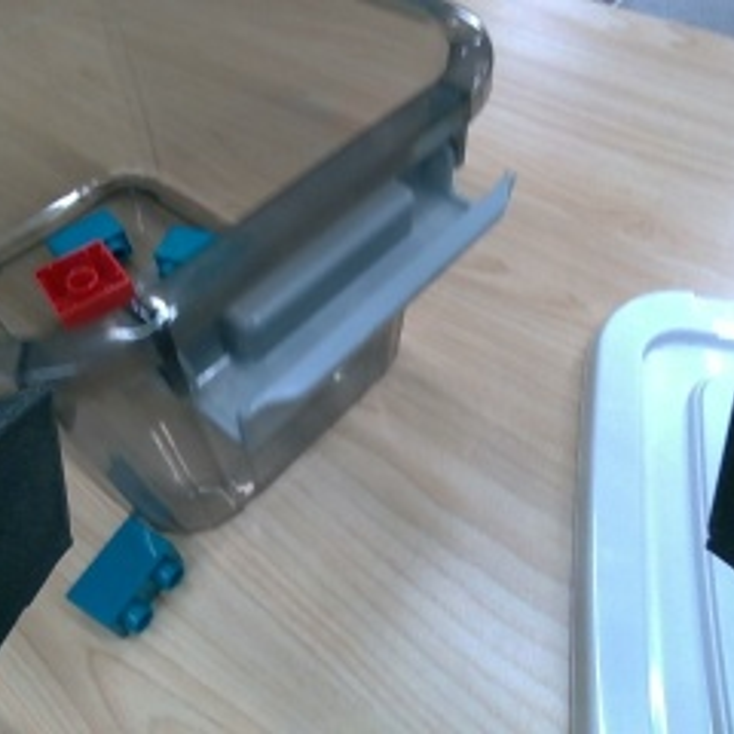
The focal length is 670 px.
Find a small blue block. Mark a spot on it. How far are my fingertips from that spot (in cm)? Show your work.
Where the fingertips would meet: pixel (383, 417), depth ≈ 11.2 cm
Small blue block: pixel (136, 567), depth ≈ 21.1 cm
Forward = object depth - fingertip depth = 21.1 - 11.2 = 9.9 cm
Right of the fingertips ≈ -7.1 cm
Down from the fingertips ≈ 5.5 cm
Straight-line distance = √(forward² + right² + down²) = √(9.9² + (-7.1)² + 5.5²) = 13.4 cm
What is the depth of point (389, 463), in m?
0.244
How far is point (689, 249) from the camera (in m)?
0.298
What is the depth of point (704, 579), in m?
0.205
